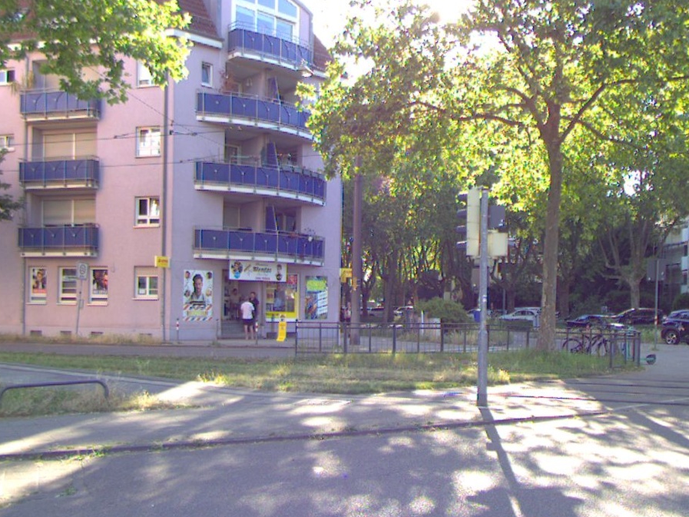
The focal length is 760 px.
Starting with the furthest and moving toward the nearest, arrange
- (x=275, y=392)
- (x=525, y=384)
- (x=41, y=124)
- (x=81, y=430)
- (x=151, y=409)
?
1. (x=41, y=124)
2. (x=525, y=384)
3. (x=275, y=392)
4. (x=151, y=409)
5. (x=81, y=430)

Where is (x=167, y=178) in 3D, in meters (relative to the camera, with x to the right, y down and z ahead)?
(-7.16, -3.06, 31.08)

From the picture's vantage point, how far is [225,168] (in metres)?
32.1

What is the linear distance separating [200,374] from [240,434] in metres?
6.41

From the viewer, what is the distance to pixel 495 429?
9.63 meters

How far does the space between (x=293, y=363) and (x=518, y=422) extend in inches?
343

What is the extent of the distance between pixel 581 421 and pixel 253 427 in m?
4.52

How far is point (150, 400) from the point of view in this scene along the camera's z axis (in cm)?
1195

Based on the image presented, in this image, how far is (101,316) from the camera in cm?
3163

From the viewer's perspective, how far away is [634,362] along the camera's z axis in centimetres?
1973

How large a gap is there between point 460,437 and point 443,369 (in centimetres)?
755

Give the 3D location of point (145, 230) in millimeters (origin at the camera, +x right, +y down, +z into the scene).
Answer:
(-8103, -1071, 31250)

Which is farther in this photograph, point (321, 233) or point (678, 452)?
point (321, 233)

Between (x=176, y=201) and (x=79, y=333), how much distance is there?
6368mm

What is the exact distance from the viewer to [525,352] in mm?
20450

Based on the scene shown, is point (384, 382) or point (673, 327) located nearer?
point (384, 382)

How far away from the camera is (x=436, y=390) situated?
1363 centimetres

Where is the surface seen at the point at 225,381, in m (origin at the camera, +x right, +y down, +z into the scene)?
(-2.28, 2.28, 14.50)

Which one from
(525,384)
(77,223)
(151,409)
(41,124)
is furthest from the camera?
(41,124)

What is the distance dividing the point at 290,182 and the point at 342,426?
25.1 metres

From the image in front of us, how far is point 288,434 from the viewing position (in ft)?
29.9

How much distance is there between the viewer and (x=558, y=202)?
79.8 feet

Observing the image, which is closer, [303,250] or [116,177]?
[116,177]
